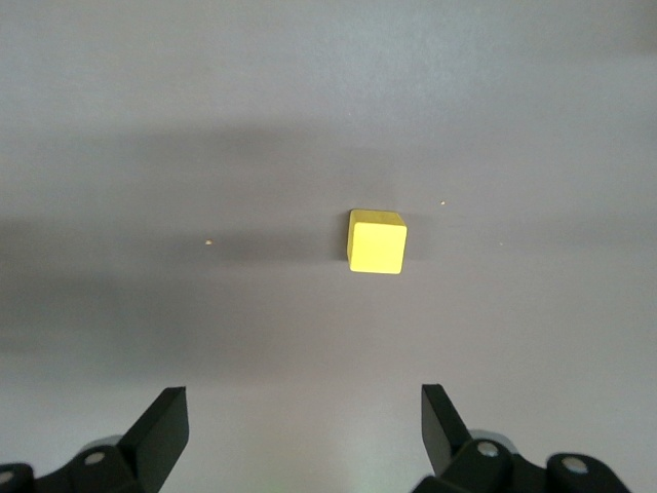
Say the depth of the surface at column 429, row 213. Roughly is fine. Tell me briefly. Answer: The depth of the surface at column 429, row 213 is 42 cm.
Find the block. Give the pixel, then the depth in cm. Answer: column 377, row 242, 38 cm
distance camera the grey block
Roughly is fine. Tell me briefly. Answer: I can't see the grey block here.
